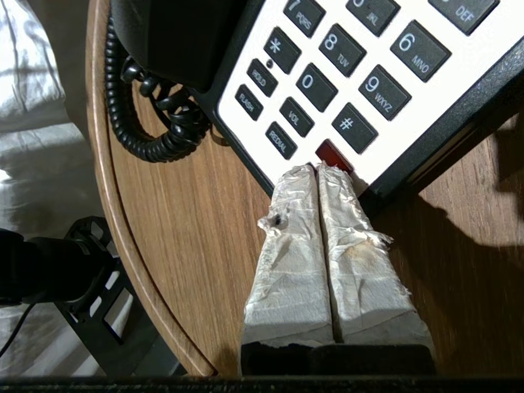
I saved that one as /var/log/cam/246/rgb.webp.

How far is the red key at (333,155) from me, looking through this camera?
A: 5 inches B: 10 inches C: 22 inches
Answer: A
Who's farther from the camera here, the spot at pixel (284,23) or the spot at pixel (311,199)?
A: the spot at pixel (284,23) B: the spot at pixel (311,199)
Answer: A
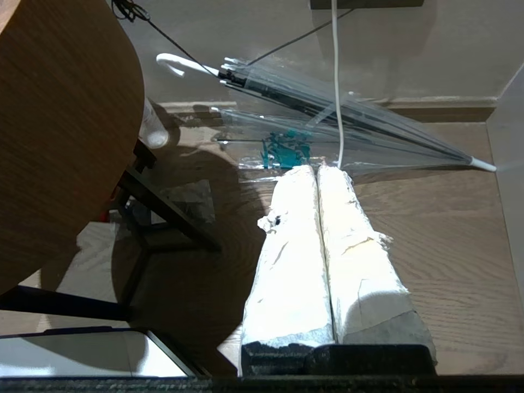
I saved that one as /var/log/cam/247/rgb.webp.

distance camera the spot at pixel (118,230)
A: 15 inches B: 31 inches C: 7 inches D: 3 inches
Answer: B
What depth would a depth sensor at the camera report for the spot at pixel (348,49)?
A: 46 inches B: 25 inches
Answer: B
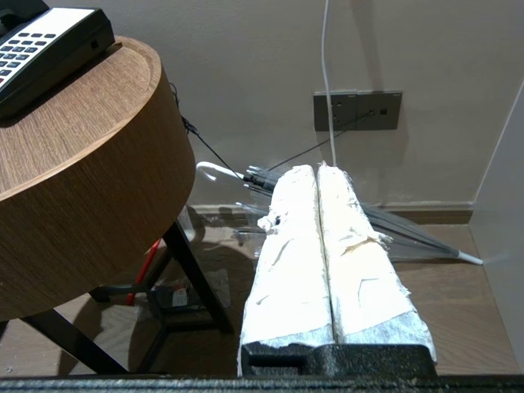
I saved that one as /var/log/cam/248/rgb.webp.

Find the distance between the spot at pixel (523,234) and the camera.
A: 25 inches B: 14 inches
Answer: A
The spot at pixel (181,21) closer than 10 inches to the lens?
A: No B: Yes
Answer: A
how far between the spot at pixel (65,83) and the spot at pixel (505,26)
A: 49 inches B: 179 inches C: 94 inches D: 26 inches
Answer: D
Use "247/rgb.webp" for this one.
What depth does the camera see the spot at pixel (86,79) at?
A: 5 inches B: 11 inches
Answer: B
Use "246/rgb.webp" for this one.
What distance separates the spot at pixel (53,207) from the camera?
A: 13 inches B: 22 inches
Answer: B
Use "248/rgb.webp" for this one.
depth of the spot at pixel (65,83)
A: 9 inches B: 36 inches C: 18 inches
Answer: C
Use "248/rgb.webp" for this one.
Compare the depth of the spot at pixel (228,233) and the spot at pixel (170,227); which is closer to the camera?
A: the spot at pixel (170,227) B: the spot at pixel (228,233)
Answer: A
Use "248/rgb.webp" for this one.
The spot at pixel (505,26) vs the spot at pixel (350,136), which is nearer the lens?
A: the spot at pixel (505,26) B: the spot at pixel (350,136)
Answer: A
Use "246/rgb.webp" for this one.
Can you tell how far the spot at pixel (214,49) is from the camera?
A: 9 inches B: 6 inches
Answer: B
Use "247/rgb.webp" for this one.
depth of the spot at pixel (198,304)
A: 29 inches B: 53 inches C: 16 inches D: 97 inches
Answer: A
